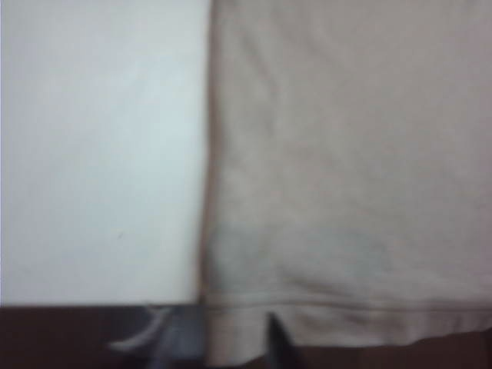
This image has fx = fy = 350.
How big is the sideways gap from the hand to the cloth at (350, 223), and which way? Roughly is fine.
6 centimetres to the right
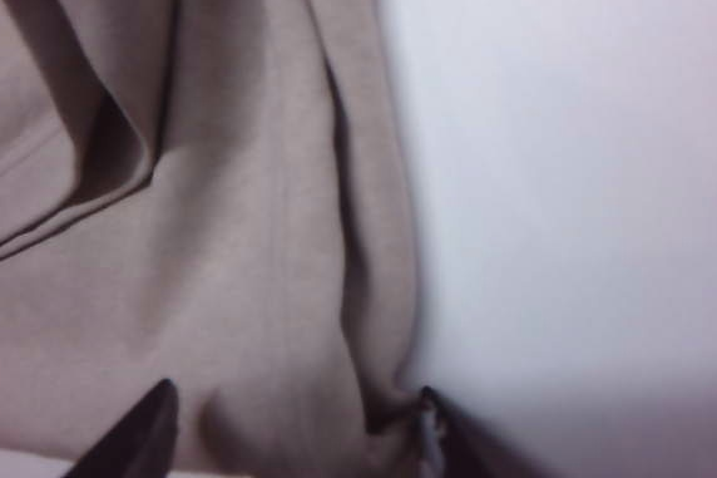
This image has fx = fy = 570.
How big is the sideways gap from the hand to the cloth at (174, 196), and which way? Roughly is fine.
3 centimetres to the left
